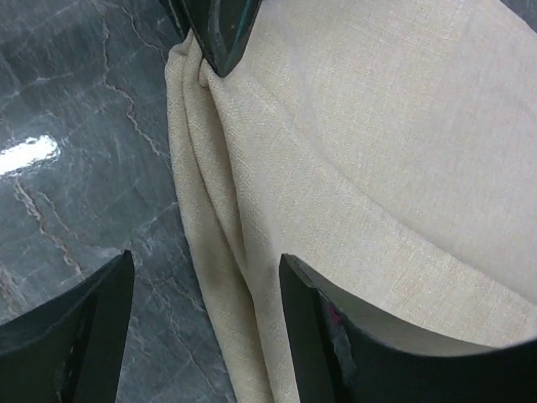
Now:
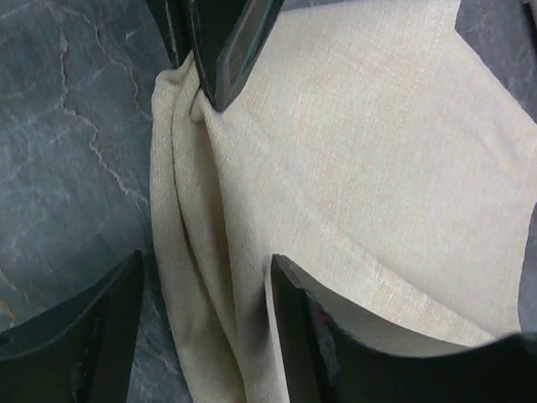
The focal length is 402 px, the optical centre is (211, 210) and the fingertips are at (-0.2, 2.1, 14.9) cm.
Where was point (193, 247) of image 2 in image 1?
[210, 195]
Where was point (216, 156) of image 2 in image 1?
[219, 113]
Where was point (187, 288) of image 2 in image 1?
[207, 233]
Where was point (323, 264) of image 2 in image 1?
[338, 219]
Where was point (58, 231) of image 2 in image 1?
[102, 184]
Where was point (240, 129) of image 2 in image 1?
[245, 92]
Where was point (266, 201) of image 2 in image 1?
[274, 157]
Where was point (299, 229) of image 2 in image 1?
[311, 185]
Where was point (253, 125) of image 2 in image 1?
[261, 90]
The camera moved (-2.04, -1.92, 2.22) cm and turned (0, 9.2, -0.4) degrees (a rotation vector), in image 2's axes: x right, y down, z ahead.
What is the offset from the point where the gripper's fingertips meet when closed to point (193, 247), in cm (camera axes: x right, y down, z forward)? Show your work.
In image 1: (210, 195)
Lens distortion: small
With the camera's turn undone = (210, 195) rotated by (0, -9.2, 0.4) degrees = (145, 195)
Shift in y = 195 - 247 = -52 px
Pixels from centre = 195 - 210 = -15 px
Depth = (focal length * move down - pixels from centre * move ahead) / shift = (402 * (-1.92) - (-15) * 2.22) / (-52) = (-771.84 - (-33.3)) / (-52) = -738.54 / (-52) = 14.2 cm
Right of the camera = (x - centre x) * depth / focal length = (193 - 211) * 14.2 / 402 = -0.6 cm
Down from the camera = (y - centre y) * depth / focal length = (247 - 210) * 14.2 / 402 = 1.3 cm
Offset = (right, down, depth) - fingertips = (-0.6, 1.3, 14.2) - (-0.2, 2.1, 14.9) = (-0.4, -0.8, -0.7) cm
Would closing now pinch that exact spot? maybe
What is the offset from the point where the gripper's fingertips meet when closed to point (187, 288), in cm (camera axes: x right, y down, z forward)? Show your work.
In image 1: (207, 233)
Lens distortion: small
With the camera's turn undone = (207, 233) rotated by (0, -9.2, 0.4) degrees = (142, 233)
Shift in y = 233 - 288 = -55 px
Pixels from centre = 233 - 210 = 23 px
Depth = (focal length * move down - pixels from centre * move ahead) / shift = (402 * (-1.92) - 23 * 2.22) / (-55) = (-771.84 - 51.06) / (-55) = -822.9 / (-55) = 15.0 cm
Right of the camera = (x - centre x) * depth / focal length = (187 - 211) * 15.0 / 402 = -0.9 cm
Down from the camera = (y - centre y) * depth / focal length = (288 - 210) * 15.0 / 402 = 2.9 cm
Offset = (right, down, depth) - fingertips = (-0.9, 2.9, 15.0) - (-0.2, 2.1, 14.9) = (-0.7, 0.8, 0.1) cm
Would closing now pinch that exact spot? yes
